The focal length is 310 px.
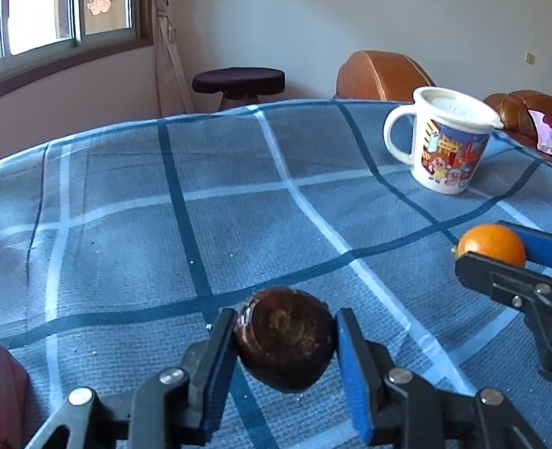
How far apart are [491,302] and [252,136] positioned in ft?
0.86

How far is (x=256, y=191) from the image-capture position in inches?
10.97

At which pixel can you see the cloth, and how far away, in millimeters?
(116,215), 234 millimeters

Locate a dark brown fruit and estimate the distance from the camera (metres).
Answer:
(285, 338), 0.101 metres

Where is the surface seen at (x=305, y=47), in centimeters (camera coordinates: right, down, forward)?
(20.7, -130.8, 202.7)

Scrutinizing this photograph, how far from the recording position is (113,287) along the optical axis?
187 millimetres

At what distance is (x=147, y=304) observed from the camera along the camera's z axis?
0.591 ft

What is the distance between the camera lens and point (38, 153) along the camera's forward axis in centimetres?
24.9

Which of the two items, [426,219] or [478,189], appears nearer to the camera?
[426,219]

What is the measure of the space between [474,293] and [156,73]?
2.34 meters

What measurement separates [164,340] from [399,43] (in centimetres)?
242.7

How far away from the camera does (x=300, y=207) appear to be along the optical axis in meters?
0.27

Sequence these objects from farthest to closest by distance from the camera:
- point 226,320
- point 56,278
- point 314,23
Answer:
point 314,23, point 56,278, point 226,320

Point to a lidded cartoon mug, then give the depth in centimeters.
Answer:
[445,141], 26.6 centimeters

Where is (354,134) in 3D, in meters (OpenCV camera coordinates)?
(0.088, -0.102, 0.337)

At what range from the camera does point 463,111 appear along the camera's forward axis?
272mm

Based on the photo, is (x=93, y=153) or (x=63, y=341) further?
(x=93, y=153)

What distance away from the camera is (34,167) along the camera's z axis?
0.792ft

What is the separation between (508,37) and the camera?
5.319 feet

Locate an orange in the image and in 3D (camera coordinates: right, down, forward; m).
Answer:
(491, 243), at (0.106, 0.008, 0.127)
